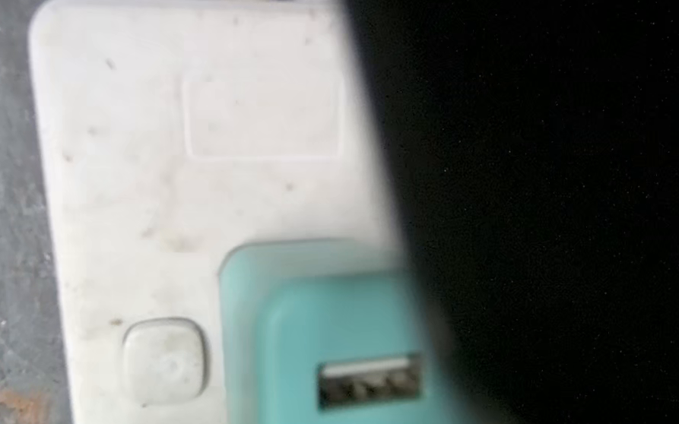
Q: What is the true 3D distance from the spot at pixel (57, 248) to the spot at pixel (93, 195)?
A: Around 0.9 cm.
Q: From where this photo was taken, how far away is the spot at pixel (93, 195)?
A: 7.7 cm, roughly.
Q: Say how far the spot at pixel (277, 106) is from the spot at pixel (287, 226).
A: About 1.8 cm apart.
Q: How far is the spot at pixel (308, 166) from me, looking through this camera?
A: Maybe 8.8 cm.
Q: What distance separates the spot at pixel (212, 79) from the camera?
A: Its depth is about 8.3 cm.
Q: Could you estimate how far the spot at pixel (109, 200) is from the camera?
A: Looks like 7.8 cm.
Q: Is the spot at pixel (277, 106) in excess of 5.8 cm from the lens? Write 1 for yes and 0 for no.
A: 1
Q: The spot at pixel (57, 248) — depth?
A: Roughly 7.6 cm.
